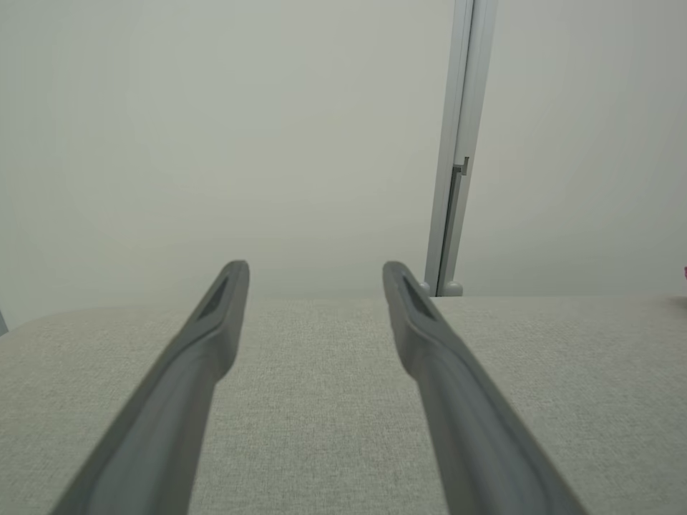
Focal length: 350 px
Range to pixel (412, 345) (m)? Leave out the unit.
0.082
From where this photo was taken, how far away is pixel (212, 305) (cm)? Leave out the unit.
8.5
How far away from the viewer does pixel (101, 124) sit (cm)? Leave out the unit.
61.6
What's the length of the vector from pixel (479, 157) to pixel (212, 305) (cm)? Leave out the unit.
69.3
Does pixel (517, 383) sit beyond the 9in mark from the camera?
yes
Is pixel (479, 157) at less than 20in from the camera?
no
